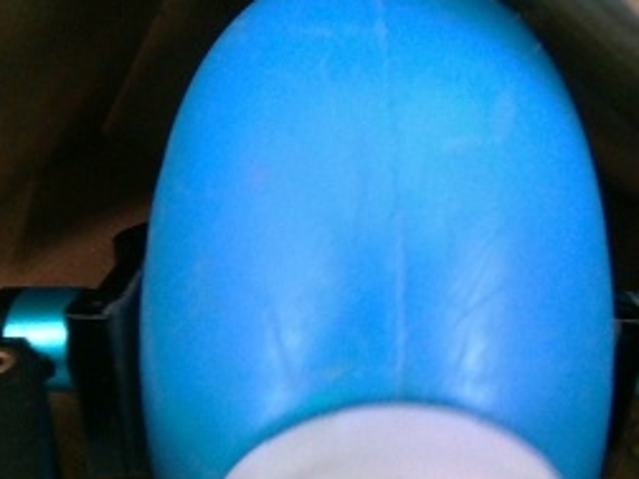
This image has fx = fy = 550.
Quick one: depth of the surface at 528,242? -> approx. 6.5 centimeters
How far is the surface at 447,285 from me, looking through this camera? -> approx. 6.2 centimeters
From this vantage point, how far off is the surface at 475,307? -> approx. 6.2 centimeters
distance the surface at 232,178 and the surface at 528,242 -> approx. 3.6 centimeters
What's the range from the camera to the surface at 97,396? -> approx. 7.7 centimeters
How far is the surface at 447,285 from the surface at 475,307? -> approx. 0.4 centimeters
How much distance separates the camera from the surface at 417,160? -> approx. 6.5 centimeters
distance the surface at 417,160 and the surface at 303,280 -> approx. 1.9 centimeters
